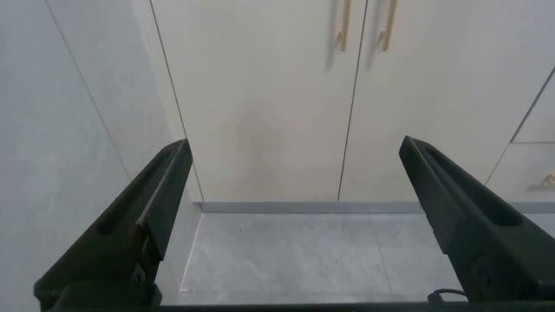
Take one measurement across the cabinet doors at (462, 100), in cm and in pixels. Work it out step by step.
Real size ~ 39.5 cm
Edges: (354, 100), (532, 100)
Size in pixels = 532 - 354 = 178 px
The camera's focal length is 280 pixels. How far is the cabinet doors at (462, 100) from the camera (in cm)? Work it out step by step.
Depth = focal length * real size / size in pixels = 280 * 39.5 / 178 = 62.1 cm
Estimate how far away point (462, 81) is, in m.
0.585
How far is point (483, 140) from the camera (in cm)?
67.8
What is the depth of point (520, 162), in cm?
71.8
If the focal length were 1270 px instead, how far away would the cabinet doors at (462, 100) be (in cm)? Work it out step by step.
Depth = focal length * real size / size in pixels = 1270 * 39.5 / 178 = 281.8 cm
